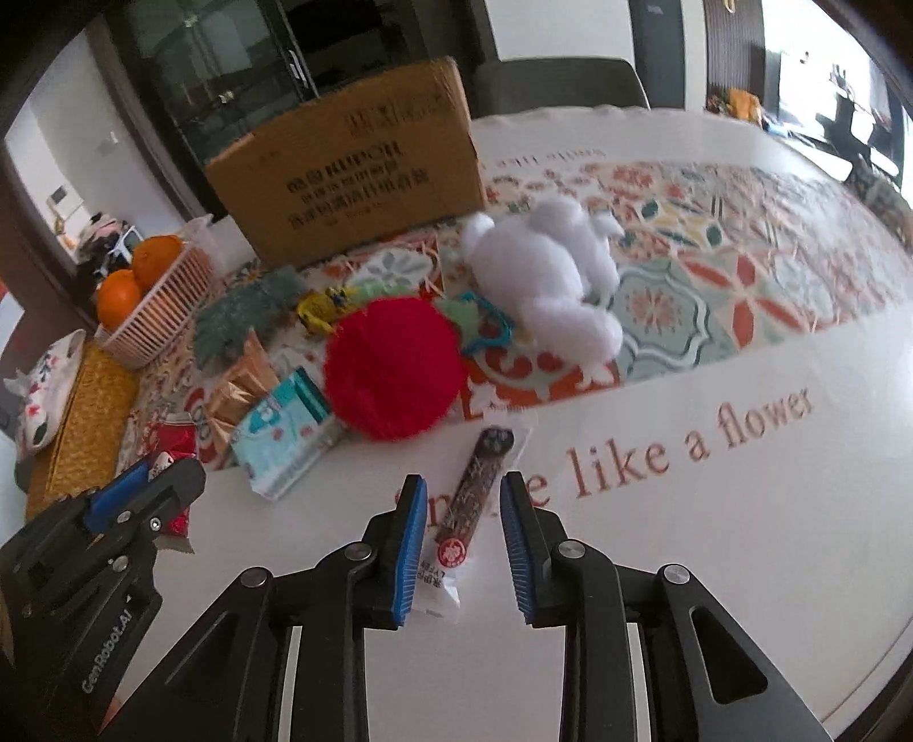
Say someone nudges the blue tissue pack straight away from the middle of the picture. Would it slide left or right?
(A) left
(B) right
A
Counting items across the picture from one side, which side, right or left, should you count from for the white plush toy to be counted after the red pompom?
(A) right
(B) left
B
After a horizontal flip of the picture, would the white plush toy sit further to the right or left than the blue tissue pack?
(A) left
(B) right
A
